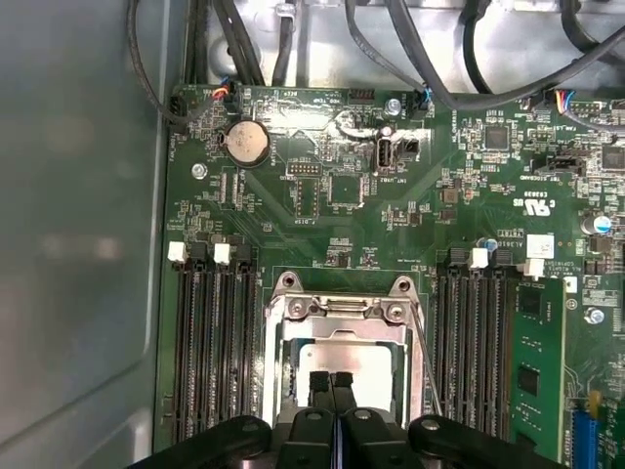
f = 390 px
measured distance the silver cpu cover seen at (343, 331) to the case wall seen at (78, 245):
4.5 inches
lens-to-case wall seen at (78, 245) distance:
5.0 inches
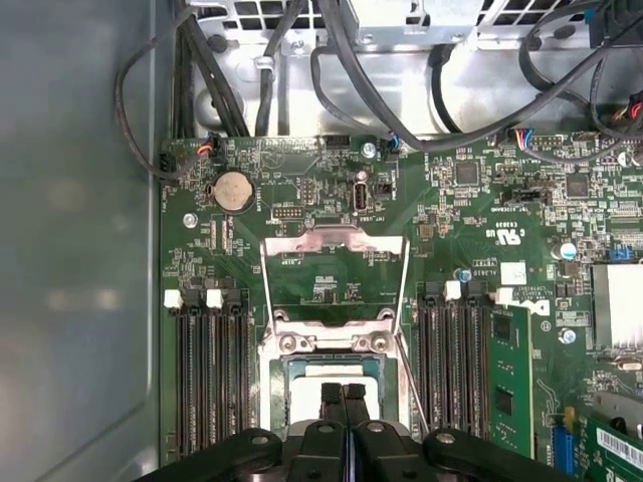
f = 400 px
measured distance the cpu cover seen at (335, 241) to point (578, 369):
5.6 inches
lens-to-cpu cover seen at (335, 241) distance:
8.1 inches
